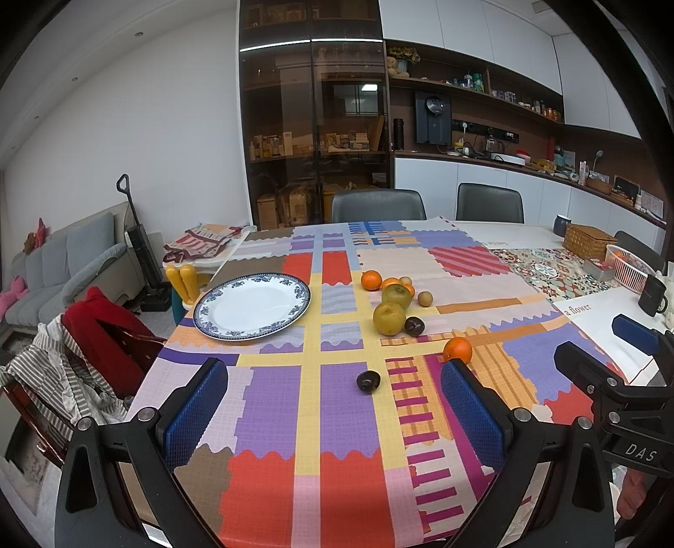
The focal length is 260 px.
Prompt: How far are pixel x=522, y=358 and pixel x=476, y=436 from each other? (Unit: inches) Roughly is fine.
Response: 13 in.

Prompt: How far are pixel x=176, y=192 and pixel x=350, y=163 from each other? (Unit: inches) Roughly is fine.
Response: 52 in.

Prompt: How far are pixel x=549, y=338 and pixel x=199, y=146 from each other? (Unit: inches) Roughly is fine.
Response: 82 in.

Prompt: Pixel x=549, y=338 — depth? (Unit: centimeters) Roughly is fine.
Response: 32 cm.

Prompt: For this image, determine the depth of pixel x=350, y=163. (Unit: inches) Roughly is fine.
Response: 56 in.

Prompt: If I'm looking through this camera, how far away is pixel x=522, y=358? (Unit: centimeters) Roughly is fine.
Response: 30 cm.

